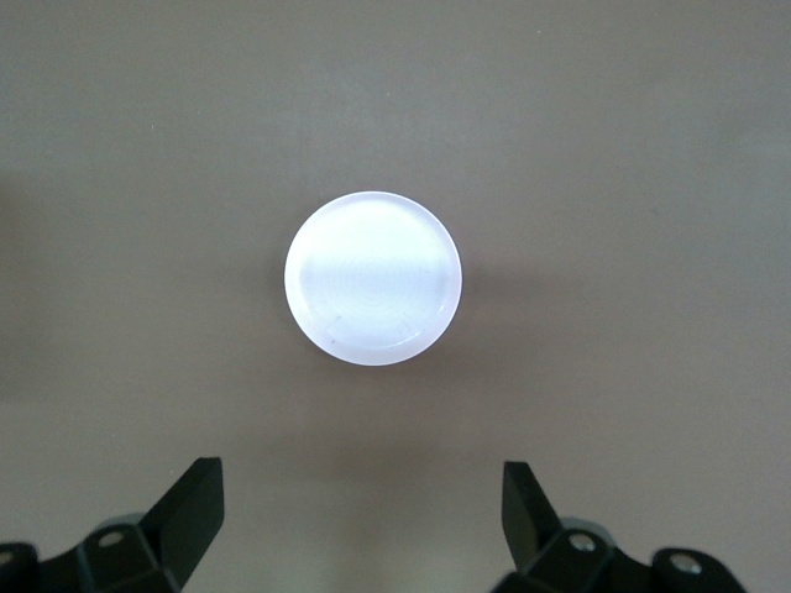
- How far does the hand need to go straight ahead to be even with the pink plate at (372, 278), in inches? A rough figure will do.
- 14 inches
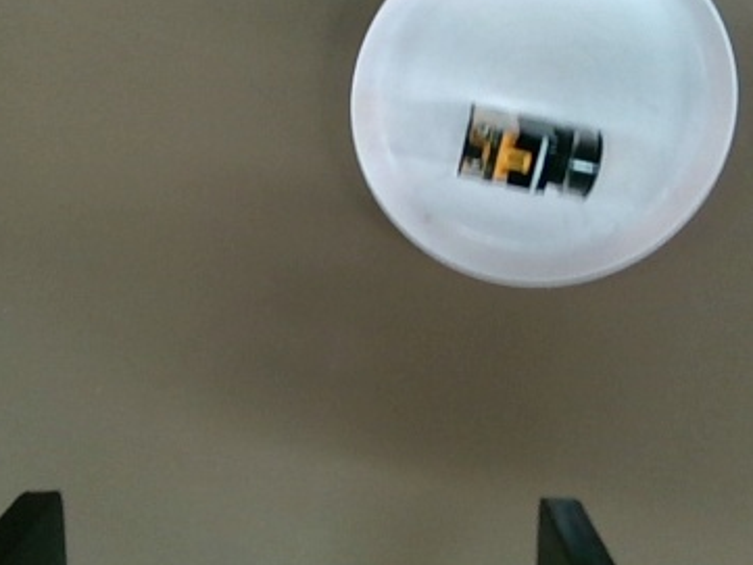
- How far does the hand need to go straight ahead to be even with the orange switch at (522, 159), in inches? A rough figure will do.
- 9 inches
